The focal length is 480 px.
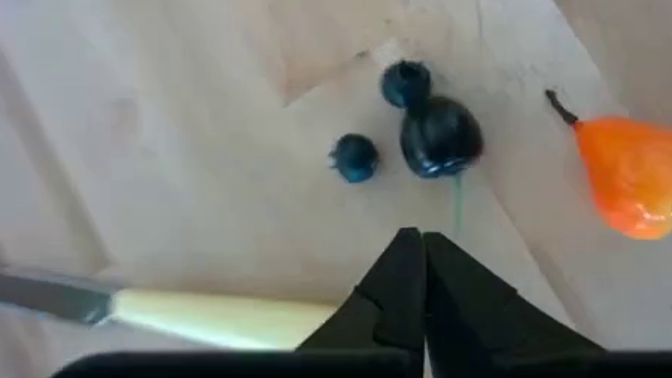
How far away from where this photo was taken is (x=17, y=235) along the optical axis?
7.71 inches

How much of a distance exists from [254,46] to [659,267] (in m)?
0.145

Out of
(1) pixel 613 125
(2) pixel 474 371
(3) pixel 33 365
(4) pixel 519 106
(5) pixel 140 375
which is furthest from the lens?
(3) pixel 33 365

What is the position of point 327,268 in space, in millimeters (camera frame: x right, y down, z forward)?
(-3, 26, 163)

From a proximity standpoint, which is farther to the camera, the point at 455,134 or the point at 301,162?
the point at 301,162

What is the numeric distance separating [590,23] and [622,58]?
14 millimetres

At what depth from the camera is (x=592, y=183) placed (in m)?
0.126

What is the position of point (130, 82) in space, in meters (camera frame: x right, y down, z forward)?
(-0.074, -0.039, 0.179)

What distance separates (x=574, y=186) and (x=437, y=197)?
0.136ft

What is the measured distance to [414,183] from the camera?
153mm

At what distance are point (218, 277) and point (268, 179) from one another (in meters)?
0.039

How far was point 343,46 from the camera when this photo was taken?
157 mm

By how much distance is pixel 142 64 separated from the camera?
0.582 feet

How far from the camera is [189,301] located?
17.1 cm

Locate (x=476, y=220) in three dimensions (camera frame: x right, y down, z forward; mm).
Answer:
(44, 10, 148)

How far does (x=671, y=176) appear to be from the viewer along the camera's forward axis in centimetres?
11.0

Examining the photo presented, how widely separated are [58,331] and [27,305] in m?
0.015

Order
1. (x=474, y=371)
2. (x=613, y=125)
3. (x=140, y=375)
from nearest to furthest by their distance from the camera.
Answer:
(x=140, y=375)
(x=474, y=371)
(x=613, y=125)

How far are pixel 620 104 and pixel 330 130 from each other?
0.294ft

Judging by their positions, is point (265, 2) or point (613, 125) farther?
point (265, 2)

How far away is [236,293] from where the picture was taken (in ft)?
0.564

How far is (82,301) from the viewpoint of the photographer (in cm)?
18.6
